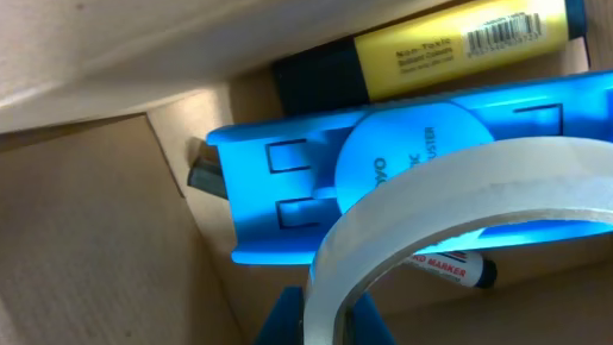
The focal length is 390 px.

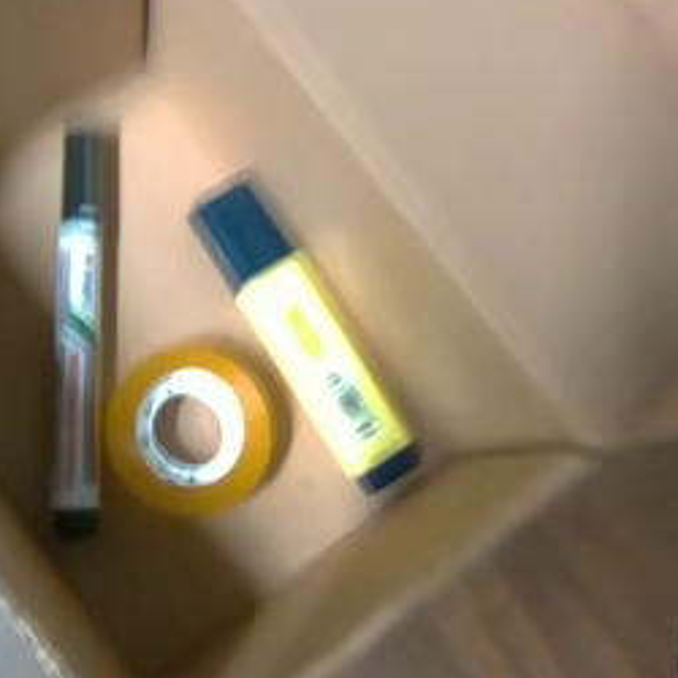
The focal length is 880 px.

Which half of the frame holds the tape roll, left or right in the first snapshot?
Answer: Right.
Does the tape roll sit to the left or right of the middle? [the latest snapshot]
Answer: Left.
